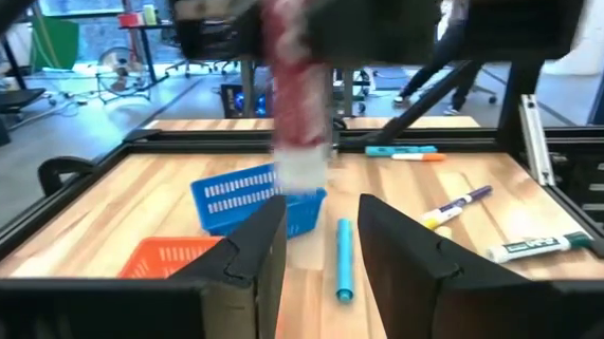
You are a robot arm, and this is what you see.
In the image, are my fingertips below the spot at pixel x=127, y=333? no
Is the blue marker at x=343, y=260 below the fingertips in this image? yes
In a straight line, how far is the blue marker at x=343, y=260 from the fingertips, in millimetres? roughly 289 mm
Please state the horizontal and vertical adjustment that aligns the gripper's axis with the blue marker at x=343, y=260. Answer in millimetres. right: 44 mm, down: 185 mm
